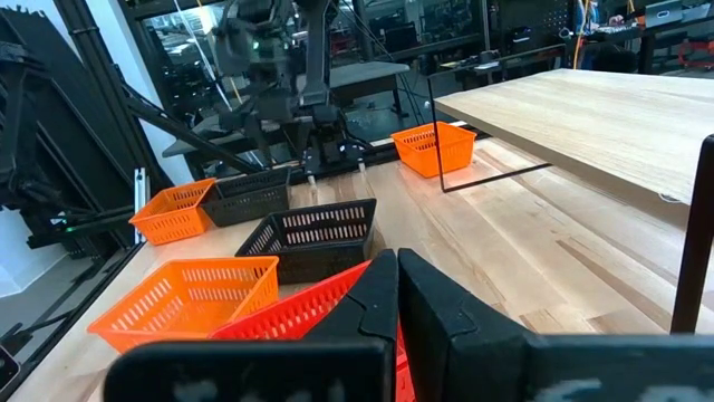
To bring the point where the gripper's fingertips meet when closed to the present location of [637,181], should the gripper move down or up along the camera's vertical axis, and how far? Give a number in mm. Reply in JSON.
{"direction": "up", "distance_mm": 30}

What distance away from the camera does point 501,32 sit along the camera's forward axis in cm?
250.8

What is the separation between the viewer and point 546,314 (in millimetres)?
319

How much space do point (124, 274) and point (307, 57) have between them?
0.498 meters

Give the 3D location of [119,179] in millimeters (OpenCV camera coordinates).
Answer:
(-1620, -159, 2402)

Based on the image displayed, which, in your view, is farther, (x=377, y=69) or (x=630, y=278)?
(x=377, y=69)

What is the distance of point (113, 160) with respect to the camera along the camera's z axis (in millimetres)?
2330

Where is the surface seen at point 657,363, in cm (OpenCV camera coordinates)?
(2.9, 1.6, 3.5)

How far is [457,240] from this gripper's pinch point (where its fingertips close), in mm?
362

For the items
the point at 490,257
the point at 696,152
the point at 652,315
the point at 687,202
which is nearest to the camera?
the point at 687,202

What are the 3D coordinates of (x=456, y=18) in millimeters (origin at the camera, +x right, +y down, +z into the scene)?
(815, -1595, 3123)

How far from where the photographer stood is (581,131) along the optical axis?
0.928 feet

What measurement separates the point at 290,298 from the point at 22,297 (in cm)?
293.4

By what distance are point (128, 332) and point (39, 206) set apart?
0.605 metres

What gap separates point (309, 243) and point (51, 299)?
98.47 inches

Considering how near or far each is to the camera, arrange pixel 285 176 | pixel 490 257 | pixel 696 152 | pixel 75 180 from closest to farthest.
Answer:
pixel 696 152, pixel 490 257, pixel 285 176, pixel 75 180

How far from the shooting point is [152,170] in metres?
0.727

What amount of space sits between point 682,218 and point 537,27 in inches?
105.90

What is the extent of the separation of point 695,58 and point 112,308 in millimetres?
3400

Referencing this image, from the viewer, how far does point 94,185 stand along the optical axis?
7.247 feet

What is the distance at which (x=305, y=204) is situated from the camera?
67.0 cm

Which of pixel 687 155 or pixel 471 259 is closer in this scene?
pixel 687 155

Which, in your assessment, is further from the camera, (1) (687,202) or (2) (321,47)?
(2) (321,47)

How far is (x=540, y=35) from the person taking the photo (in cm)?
238.4

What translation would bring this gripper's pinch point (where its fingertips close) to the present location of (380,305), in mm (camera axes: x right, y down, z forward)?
(-7, 1, -40)

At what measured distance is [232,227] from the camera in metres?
0.648

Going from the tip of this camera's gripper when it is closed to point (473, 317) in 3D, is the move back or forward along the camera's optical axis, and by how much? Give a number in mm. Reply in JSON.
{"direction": "back", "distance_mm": 44}
